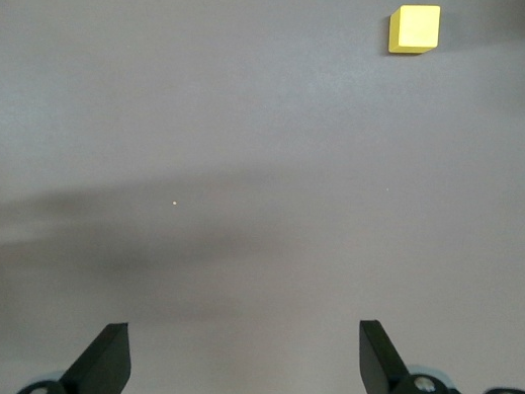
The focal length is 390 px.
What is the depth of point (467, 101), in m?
0.543
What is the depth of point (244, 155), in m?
0.567
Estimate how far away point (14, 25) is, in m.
0.545
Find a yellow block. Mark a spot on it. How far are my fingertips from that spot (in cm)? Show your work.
Where the fingertips would meet: pixel (244, 328), depth ~ 16.4 cm
Yellow block: pixel (413, 22), depth ~ 48.6 cm
Ahead = object depth - fingertip depth = 48.6 - 16.4 = 32.2 cm
Right of the fingertips ~ 18.9 cm
Down from the fingertips ~ -26.4 cm
Distance = sqrt(ahead**2 + right**2 + down**2) = sqrt(32.2**2 + 18.9**2 + (-26.4)**2) = 45.7 cm
